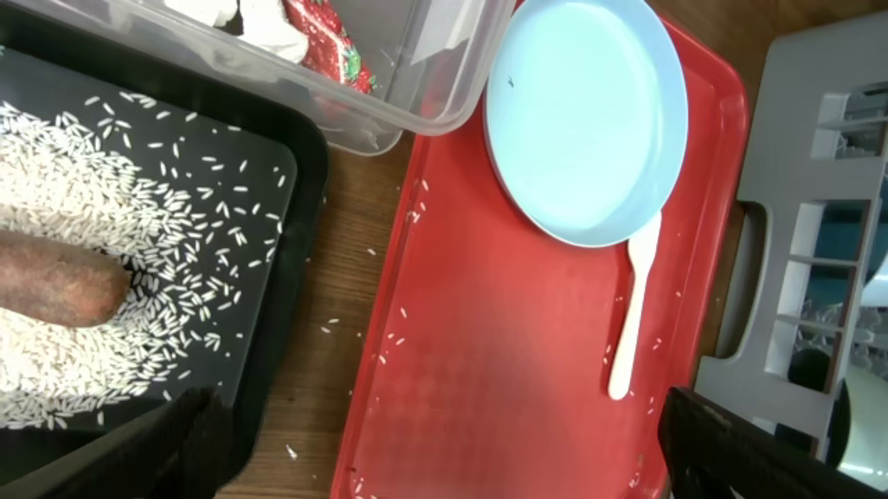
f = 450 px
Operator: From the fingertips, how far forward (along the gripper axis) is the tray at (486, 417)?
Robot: 164mm.
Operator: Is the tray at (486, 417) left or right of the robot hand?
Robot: Right.
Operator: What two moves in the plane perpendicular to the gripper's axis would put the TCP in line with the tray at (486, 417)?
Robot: 30mm to the right, 174mm down.
